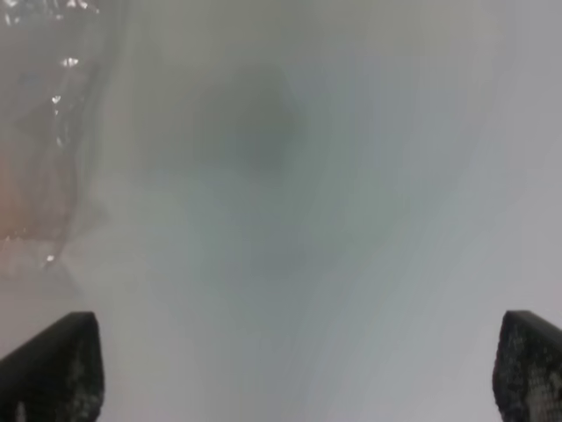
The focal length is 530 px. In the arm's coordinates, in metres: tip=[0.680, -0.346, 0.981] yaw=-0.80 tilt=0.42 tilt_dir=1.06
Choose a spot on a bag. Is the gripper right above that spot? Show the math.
Bag: pixel (44, 132)
Going straight down, the gripper lands at: (320, 260)
Offset right in the image ≈ -0.180 m
Offset up in the image ≈ 0.083 m
Image right, in the arm's axes = (cos(yaw), sin(yaw)) = (cos(-0.80), sin(-0.80)) = (0.697, -0.717)
Image up, in the arm's axes = (-sin(yaw), cos(yaw)) = (0.717, 0.697)
Move = offset right × image right + offset up × image up = -0.180 × (0.697, -0.717) + 0.083 × (0.717, 0.697) = (-0.066, 0.187) m
Goal = tip + move = (0.680, -0.346) + (-0.066, 0.187) = (0.614, -0.159) m
Length of the move = √((-0.066)² + 0.187²) = 0.198 m
Lined up (within 0.02 m)? 0.198 ≥ 0.02, so no
